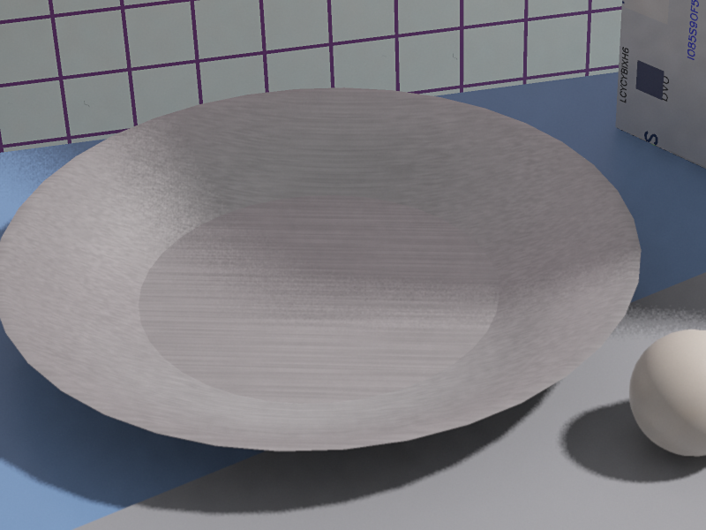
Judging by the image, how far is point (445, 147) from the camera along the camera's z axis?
64.1 centimetres

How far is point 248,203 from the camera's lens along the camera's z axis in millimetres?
635

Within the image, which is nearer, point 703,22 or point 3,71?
point 703,22

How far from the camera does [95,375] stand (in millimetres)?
539

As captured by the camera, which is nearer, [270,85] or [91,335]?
[91,335]

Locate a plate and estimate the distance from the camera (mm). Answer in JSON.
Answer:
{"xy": [317, 268], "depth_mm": 602}

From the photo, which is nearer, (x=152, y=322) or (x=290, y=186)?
(x=152, y=322)

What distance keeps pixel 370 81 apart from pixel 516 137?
29.9cm

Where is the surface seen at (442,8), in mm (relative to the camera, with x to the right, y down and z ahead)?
(43, -124, 912)

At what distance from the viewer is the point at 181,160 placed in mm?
640

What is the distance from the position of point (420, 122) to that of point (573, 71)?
0.31 m

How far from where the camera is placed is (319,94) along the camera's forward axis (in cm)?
66.0

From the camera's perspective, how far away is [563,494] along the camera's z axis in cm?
51.5

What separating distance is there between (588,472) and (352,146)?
0.569 ft

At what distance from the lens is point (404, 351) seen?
1.851ft

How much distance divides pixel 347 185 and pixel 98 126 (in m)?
0.30

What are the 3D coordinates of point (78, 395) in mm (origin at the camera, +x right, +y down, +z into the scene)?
(-76, 36, 522)

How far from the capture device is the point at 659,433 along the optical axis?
0.51 m
